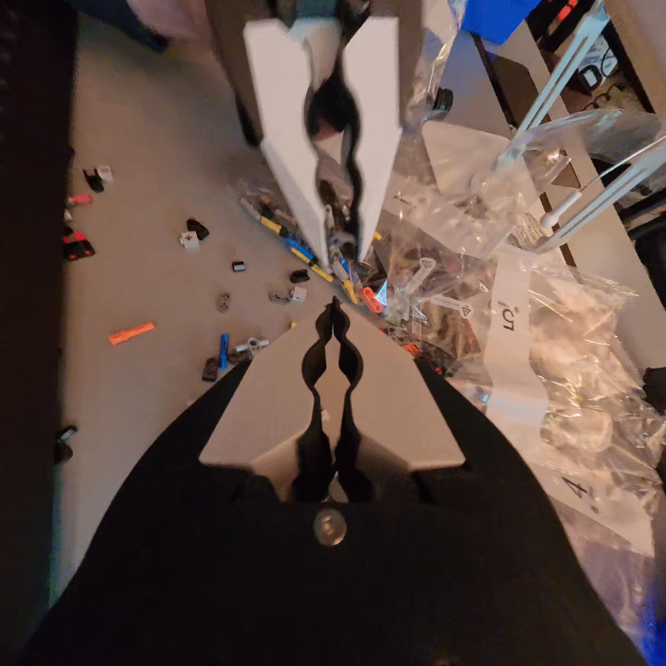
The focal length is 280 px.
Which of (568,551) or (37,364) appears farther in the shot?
(37,364)

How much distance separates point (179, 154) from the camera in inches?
8.90

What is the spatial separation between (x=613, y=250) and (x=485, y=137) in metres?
0.250

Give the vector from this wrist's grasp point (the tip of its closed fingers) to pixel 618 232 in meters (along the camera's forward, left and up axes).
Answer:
(0.273, -0.434, 0.138)

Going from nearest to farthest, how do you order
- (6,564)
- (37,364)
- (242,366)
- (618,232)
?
(242,366)
(6,564)
(37,364)
(618,232)

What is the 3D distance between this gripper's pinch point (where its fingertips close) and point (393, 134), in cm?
8.8

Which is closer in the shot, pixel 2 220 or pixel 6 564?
pixel 6 564

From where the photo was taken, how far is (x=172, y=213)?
0.693 ft

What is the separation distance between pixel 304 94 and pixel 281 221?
0.110 meters

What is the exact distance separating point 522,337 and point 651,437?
155 millimetres

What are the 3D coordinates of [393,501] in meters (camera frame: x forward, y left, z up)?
(0.056, -0.012, -0.034)

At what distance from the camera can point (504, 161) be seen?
35.7 cm

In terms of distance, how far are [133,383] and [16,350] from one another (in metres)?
0.054

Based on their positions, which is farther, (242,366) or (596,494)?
(596,494)

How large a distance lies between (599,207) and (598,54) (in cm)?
267.2

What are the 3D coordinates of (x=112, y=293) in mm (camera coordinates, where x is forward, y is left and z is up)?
(183, 144, 26)

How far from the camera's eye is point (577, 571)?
4.8 cm

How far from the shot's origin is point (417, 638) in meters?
0.038

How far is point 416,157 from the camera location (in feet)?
1.038

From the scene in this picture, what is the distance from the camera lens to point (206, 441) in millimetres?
68

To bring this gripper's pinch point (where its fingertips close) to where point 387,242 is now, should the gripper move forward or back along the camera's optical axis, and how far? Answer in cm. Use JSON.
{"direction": "forward", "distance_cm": 9.7}

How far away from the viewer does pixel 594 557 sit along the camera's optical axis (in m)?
0.208

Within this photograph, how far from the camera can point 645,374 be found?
13.31 inches

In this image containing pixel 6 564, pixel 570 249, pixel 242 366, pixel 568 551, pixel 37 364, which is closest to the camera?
pixel 568 551

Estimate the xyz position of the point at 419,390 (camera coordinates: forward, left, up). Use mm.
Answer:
(83, -26, -17)

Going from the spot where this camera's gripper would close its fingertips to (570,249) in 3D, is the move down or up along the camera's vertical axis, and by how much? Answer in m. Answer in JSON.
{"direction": "up", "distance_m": 0.095}

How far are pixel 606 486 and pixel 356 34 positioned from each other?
0.359 m
